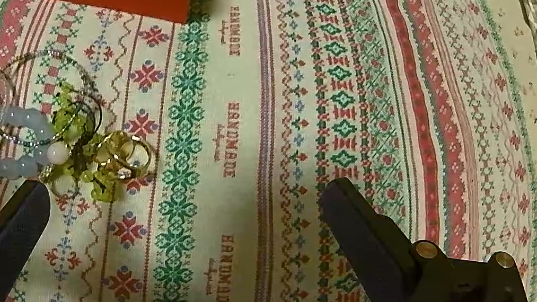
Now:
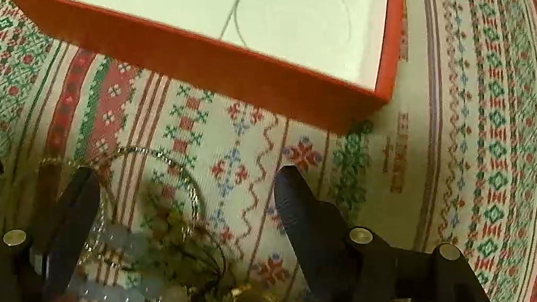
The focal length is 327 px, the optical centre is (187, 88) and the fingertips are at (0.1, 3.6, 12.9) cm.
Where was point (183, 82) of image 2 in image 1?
[65, 1]
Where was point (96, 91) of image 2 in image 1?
[1, 14]
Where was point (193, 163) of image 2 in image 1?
[71, 50]
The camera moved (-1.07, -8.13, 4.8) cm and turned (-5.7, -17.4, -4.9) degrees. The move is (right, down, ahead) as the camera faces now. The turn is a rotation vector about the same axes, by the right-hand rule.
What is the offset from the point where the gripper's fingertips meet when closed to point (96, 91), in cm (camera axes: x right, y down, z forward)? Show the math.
Same point in image 1: (1, 14)
Lens distortion: too large to triangulate
Depth by eye: about 17.0 cm
Right of the camera: about -4.9 cm
Down from the camera: about 0.2 cm
From the fingertips = (right, down, depth) - fingertips = (-4.9, 0.2, 17.0) - (0.1, 3.6, 12.9) = (-5.0, -3.4, 4.1) cm
Between the fingers? no
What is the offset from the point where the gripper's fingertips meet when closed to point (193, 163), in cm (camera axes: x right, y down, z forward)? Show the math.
Same point in image 1: (71, 50)
Lens distortion: small
Without the rotation = (71, 50) rotated by (5.7, 17.4, 4.9) degrees = (179, 14)
Disparity in y = 14 - 163 = -149 px
Pixels from centre = 14 - 88 = -74 px
Depth = (focal length * move down - pixels from centre * move ahead) / disparity = (327 * (-8.13) - (-74) * 4.8) / (-149) = (-2658.51 - (-355.2)) / (-149) = -2303.31 / (-149) = 15.5 cm
Right of the camera = (x - centre x) * depth / focal length = (193 - 187) * 15.5 / 327 = 0.3 cm
Down from the camera = (y - centre y) * depth / focal length = (163 - 88) * 15.5 / 327 = 3.6 cm
From the fingertips = (right, down, depth) - fingertips = (0.3, 3.6, 15.5) - (0.1, 3.6, 12.9) = (0.2, 0.0, 2.6) cm
Between the fingers? no
